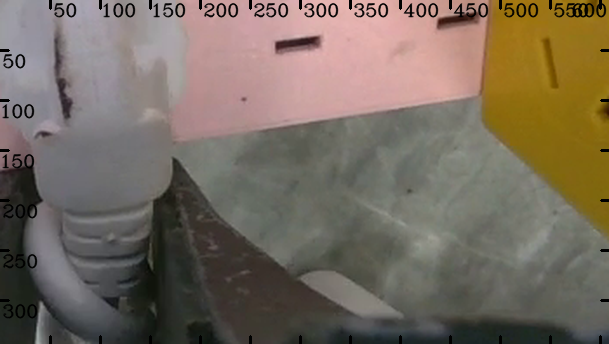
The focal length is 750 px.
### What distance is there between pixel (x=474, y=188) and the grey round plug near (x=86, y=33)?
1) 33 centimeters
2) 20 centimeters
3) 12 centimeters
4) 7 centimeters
3)

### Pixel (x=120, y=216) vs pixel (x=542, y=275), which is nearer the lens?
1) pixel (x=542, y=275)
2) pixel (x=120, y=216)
2)

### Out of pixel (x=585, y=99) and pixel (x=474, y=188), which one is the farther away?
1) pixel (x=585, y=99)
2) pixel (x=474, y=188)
2)

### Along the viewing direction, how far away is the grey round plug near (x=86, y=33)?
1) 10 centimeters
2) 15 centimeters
1)

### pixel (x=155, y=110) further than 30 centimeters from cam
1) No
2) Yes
1)

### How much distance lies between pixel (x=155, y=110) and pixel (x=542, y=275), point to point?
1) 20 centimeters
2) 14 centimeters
2)

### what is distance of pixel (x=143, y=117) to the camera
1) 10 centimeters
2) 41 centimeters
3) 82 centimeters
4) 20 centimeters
1)

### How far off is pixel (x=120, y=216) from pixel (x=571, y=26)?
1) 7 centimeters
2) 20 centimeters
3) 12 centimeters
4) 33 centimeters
1)

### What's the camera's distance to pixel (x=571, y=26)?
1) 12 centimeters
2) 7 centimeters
1)

